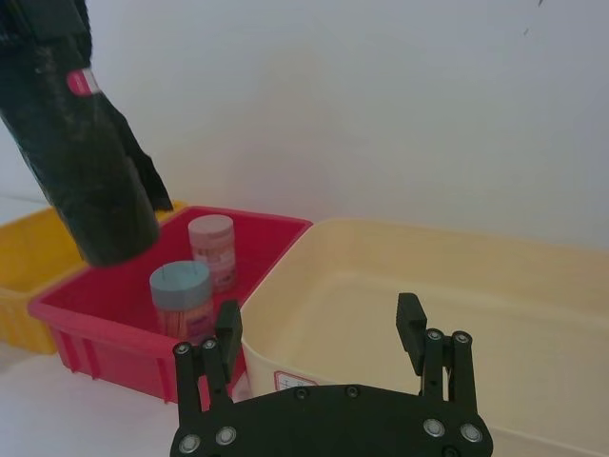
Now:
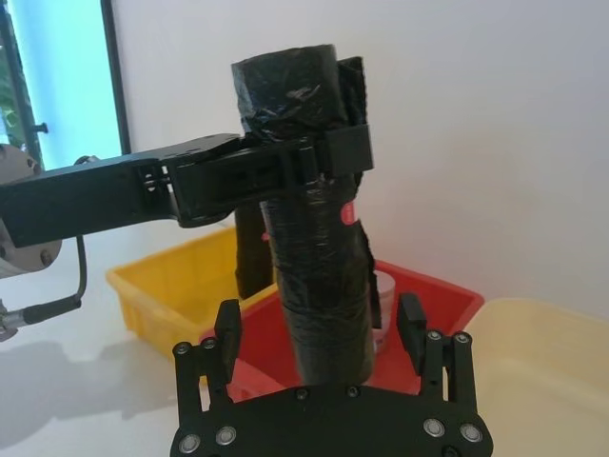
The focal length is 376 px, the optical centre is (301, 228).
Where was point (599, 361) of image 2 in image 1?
[399, 255]
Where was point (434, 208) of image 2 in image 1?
[265, 152]
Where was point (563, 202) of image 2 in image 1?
[361, 132]
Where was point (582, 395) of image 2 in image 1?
[391, 285]
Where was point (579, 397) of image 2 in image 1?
[390, 287]
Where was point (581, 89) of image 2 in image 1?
[355, 33]
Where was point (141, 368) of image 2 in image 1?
out of view
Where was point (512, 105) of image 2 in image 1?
[308, 49]
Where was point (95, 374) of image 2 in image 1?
out of view
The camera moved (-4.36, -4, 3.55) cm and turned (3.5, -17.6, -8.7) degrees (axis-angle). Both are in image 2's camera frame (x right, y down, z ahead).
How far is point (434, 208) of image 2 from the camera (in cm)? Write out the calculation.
Match in image 1: (265, 152)
Lens distortion: small
Without the rotation = (265, 152) rotated by (-3.5, 17.6, 8.7) degrees = (392, 179)
Shift in x = 392 − 434 = -42 px
Pixels from centre = 392 − 301 = 91 px
Depth = (focal length × move right − pixels from centre × move ahead) / shift = (376 × (-4.36) − 91 × 3.55) / (-42) = (-1639.36 − 323.05) / (-42) = -1962.41 / (-42) = 46.7 cm
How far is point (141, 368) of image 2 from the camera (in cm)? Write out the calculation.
Match in image 1: out of view, so can't triangulate
Estimated depth ≈ 38.5 cm
